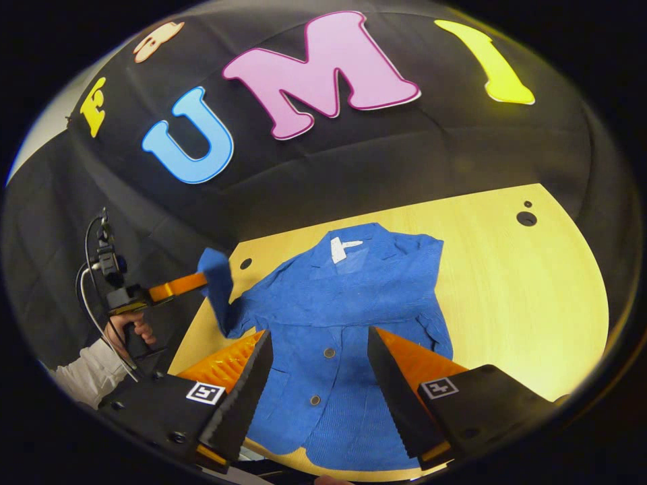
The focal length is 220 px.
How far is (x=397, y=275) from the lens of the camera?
1.292 ft

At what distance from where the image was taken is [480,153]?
0.38 meters

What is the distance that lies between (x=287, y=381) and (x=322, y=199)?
0.53m

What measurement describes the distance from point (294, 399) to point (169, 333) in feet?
3.64

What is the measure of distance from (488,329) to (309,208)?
1.909ft

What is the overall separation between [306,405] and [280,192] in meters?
0.60

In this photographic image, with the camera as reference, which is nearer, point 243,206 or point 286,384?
point 286,384

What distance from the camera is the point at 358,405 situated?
234 mm

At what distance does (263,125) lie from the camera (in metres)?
0.45

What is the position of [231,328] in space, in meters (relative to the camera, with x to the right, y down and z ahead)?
(-0.245, 0.261, 0.498)

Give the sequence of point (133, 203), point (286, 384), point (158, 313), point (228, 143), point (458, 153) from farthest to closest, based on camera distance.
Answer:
point (158, 313) > point (133, 203) > point (228, 143) > point (458, 153) > point (286, 384)

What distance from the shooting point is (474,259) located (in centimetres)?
35.1

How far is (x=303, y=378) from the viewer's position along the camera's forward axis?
0.30 metres

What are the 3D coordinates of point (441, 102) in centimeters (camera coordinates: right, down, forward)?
(25.3, -34.0, 31.4)

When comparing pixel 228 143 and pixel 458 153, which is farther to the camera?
pixel 228 143

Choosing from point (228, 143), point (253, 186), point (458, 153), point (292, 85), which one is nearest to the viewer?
point (292, 85)

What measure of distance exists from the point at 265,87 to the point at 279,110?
0.256ft

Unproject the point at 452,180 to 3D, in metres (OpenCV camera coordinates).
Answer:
(0.339, -0.184, 0.473)

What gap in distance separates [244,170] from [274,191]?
0.12 m

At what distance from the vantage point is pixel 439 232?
45.3 centimetres

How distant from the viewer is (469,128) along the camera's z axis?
13.48 inches

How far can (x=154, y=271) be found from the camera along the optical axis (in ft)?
2.53

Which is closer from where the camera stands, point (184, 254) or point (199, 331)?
point (199, 331)
